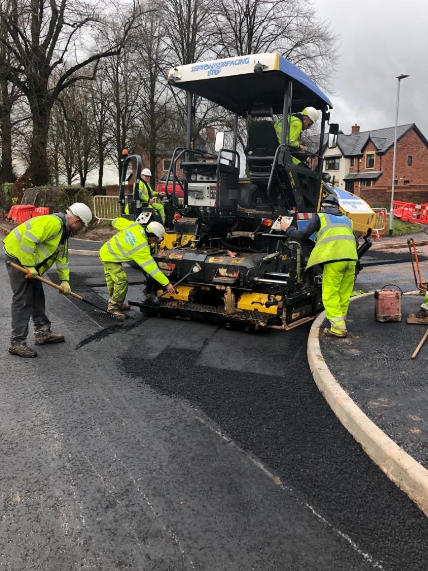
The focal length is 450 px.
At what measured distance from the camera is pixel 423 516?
2.39m

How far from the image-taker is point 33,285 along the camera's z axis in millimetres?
4883

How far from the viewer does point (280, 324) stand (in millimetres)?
5414

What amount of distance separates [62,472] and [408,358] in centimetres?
333

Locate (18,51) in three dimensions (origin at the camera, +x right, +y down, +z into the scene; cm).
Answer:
(-864, -1031, 1994)

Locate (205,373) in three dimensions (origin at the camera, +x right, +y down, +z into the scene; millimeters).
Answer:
(-76, 831, 4266)

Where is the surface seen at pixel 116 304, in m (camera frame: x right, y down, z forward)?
(-1.36, 0.27, 6.31)

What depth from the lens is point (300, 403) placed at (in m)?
3.66

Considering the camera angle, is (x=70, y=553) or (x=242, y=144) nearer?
(x=70, y=553)

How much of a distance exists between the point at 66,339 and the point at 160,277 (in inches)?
51.4

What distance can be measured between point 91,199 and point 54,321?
41.5 feet

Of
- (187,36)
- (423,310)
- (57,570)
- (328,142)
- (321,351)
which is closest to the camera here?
(57,570)

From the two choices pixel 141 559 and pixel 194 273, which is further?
pixel 194 273

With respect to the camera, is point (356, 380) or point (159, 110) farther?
point (159, 110)

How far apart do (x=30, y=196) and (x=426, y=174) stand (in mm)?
38761

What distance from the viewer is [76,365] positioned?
4.43 m

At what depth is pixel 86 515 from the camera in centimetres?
237

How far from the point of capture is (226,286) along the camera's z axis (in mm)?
5508

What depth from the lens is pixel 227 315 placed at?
17.7ft

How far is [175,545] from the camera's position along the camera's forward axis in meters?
2.17

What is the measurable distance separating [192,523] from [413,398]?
2.12 metres

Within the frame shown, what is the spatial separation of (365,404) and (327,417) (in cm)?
30

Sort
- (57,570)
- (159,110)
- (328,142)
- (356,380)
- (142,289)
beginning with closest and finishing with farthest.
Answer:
(57,570), (356,380), (328,142), (142,289), (159,110)
